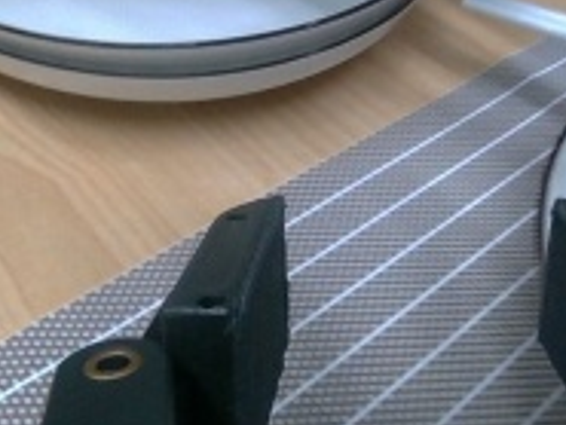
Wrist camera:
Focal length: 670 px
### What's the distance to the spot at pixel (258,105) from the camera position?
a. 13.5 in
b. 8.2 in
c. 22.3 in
b

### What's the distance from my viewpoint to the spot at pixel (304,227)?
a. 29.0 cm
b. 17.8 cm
b

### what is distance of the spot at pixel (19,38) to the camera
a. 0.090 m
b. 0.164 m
b

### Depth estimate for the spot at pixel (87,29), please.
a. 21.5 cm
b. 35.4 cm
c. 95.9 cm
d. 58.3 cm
a

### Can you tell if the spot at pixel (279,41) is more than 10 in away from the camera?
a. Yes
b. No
b

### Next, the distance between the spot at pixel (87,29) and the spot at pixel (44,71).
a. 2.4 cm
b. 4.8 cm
b

